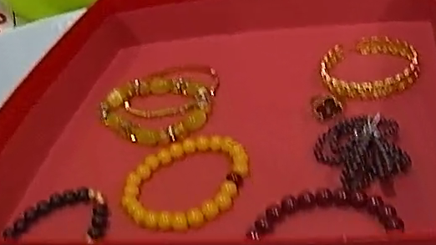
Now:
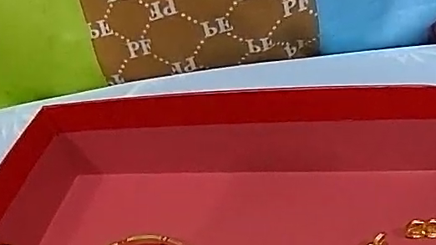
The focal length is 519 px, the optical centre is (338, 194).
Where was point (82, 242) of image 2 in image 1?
[129, 76]
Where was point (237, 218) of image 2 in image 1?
[243, 53]
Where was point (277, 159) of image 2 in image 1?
[270, 19]
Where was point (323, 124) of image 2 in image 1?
out of view
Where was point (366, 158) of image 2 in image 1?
[330, 14]
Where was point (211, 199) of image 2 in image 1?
[224, 46]
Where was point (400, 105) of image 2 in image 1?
out of view
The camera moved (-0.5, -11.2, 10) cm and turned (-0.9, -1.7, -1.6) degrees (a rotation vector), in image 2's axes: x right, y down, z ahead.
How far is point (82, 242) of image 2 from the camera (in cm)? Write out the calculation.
In image 1: (129, 76)
Lens distortion: too large to triangulate
Depth ≈ 23.4 cm
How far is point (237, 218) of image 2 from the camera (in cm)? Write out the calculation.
In image 1: (243, 53)
Lens distortion: too large to triangulate
Depth ≈ 23.4 cm
